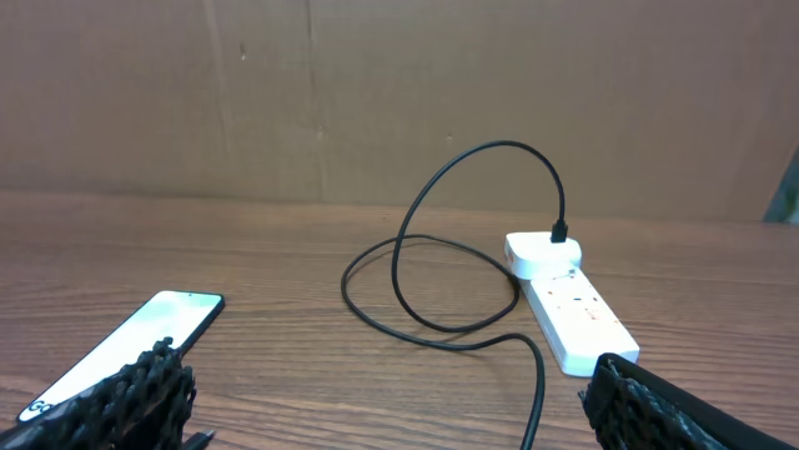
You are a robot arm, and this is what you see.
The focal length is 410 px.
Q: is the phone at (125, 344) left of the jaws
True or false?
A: true
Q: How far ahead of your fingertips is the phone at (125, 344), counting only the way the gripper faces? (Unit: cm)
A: 19.8
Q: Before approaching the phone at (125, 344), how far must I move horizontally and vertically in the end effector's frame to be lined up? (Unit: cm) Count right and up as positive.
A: -23.4, -16.7
